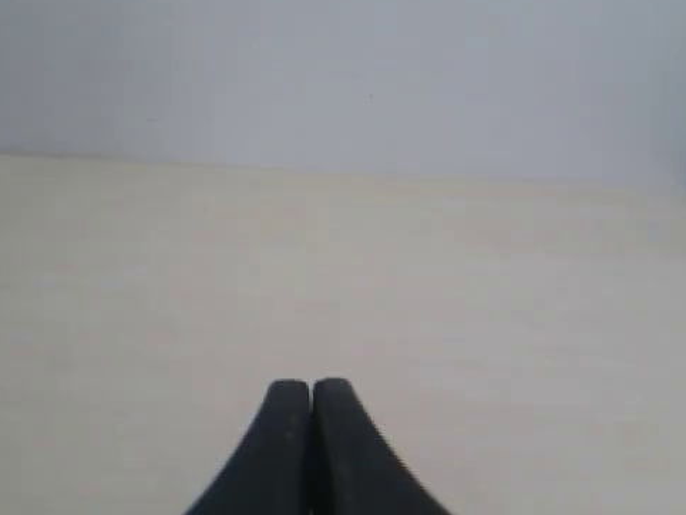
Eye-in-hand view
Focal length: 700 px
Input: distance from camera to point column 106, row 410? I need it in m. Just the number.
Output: 0.388
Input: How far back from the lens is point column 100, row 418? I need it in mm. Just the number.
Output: 383
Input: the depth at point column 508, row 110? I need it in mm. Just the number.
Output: 691
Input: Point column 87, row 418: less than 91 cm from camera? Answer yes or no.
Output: Yes.
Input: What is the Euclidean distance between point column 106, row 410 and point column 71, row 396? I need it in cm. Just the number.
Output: 2.4
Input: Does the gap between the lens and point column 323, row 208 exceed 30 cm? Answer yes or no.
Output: Yes.
